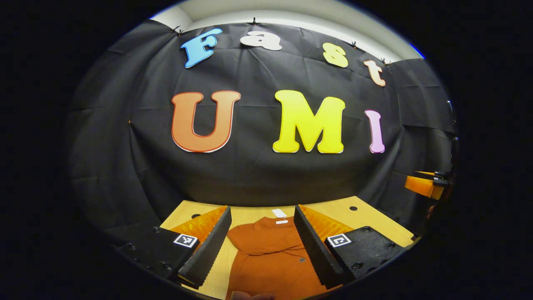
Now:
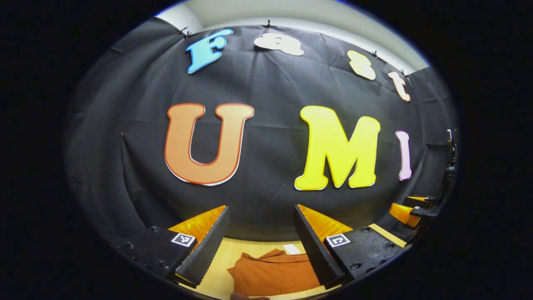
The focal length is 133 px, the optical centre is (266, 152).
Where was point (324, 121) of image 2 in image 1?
[293, 100]
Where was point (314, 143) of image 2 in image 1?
[286, 117]
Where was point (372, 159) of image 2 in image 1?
[338, 131]
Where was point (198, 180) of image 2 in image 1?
[199, 149]
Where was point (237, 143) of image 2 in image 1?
[229, 119]
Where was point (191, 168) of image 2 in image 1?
[193, 140]
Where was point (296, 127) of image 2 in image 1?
[273, 105]
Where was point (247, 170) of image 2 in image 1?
[236, 139]
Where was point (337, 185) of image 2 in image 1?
[307, 149]
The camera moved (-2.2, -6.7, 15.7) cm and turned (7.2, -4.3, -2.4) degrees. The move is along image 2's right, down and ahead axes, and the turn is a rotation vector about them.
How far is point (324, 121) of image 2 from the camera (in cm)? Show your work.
Same point in image 1: (293, 100)
Lens distortion: too large to triangulate
Depth by eye ≈ 42.4 cm
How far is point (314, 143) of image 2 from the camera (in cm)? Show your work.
Same point in image 1: (286, 117)
Lens distortion: too large to triangulate
Depth by eye ≈ 42.5 cm
